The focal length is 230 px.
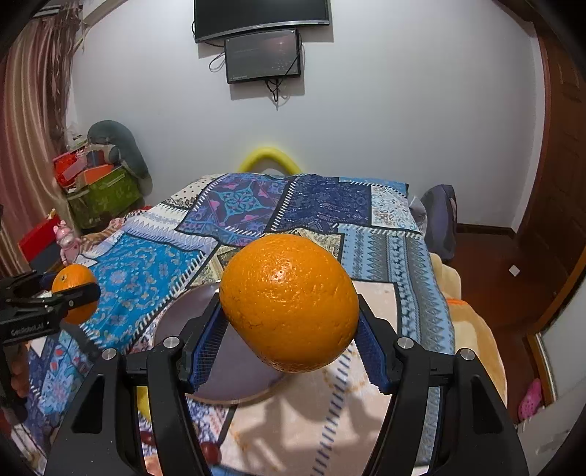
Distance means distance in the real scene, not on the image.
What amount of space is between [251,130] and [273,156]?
202 millimetres

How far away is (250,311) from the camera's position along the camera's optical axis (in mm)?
85

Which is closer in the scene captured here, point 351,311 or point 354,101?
point 351,311

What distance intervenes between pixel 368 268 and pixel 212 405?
308 millimetres

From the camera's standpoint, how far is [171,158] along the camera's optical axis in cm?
130.4

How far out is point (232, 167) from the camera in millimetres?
1325

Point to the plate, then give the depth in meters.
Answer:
[234,370], 0.221 meters

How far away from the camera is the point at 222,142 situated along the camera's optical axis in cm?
123.1

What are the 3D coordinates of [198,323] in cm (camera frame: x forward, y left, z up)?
(8.4, 3.6, -3.3)

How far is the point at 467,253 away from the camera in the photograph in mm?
1203

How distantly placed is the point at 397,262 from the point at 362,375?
222 millimetres

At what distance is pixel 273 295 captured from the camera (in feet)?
0.273

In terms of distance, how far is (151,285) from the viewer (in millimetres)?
347

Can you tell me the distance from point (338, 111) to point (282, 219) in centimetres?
91.5

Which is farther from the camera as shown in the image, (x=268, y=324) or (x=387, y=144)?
(x=387, y=144)

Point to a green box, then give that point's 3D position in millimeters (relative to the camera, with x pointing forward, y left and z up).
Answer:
(104, 196), at (1088, 1158, 296)

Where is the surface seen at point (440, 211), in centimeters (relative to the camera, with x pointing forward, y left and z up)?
(107.4, -88.0, 17.6)

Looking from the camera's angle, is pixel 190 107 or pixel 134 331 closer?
pixel 134 331

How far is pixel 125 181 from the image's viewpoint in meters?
1.249
